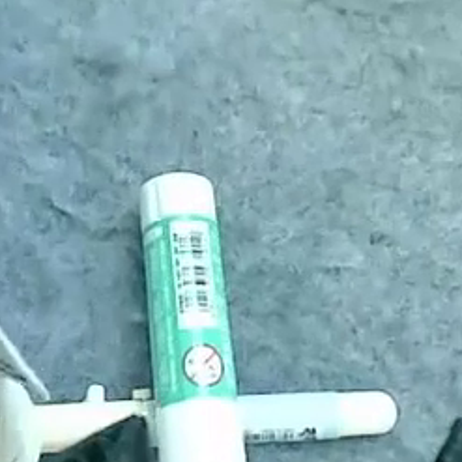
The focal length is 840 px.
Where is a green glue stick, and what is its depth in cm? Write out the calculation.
Location: (197, 412)
Edge pixels: (151, 345), (229, 335)
Apparent size = sqrt((229 - 151)**2 + (345 - 335)**2) = 79 px
Real size ~ 1.9 cm
Distance from the camera = focal length * real size / apparent size = 840 * 1.9 / 79 = 20.2 cm
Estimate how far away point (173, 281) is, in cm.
20.2
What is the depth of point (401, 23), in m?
0.23
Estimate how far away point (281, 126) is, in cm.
22.7
